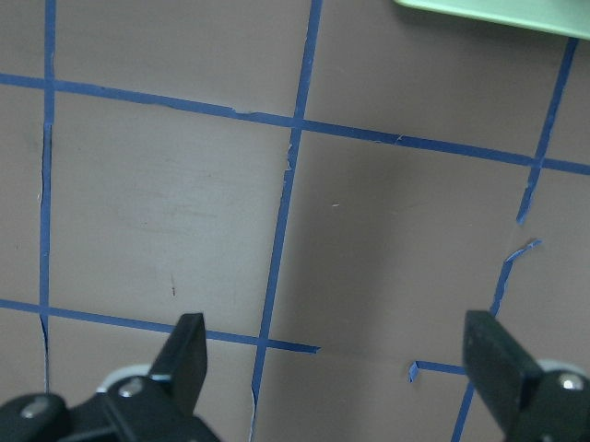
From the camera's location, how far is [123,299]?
45.9 cm

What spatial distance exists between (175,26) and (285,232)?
21.9 centimetres

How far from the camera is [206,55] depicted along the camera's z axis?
400mm

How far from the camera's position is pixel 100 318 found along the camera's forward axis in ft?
1.52

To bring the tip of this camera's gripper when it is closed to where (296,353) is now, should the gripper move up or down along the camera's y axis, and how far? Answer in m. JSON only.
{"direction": "down", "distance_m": 0.108}

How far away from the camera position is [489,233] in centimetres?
44.0

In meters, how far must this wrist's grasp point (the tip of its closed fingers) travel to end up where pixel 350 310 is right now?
0.31

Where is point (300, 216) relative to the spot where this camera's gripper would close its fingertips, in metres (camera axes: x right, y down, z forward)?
(-0.013, -0.041, 0.277)

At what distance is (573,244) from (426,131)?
0.644 feet

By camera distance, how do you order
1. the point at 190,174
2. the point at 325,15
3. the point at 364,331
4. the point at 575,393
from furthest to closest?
the point at 364,331 → the point at 190,174 → the point at 325,15 → the point at 575,393

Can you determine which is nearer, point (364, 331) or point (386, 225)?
point (386, 225)

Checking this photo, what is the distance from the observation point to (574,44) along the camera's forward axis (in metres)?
0.40

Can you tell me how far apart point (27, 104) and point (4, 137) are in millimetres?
41

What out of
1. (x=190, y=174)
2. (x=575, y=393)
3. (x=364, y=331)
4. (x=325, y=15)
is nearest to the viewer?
(x=575, y=393)

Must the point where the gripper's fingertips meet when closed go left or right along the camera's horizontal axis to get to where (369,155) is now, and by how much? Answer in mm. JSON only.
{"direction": "right", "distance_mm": 54}

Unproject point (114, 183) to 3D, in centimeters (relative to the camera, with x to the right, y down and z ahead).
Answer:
(-18.7, -3.6, 42.9)

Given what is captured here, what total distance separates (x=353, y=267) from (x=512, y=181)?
0.18 meters

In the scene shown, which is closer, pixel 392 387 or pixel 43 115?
pixel 43 115

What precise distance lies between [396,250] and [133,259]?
27.3 centimetres

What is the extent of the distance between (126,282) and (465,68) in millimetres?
398

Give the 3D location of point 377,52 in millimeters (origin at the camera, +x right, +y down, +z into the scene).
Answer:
(69, -155, 399)

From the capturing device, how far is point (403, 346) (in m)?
0.47

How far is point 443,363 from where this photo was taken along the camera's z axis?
476mm

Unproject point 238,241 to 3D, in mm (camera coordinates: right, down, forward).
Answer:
(-66, 23, 443)

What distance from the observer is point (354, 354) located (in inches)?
18.65

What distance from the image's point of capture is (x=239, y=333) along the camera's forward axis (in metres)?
0.47
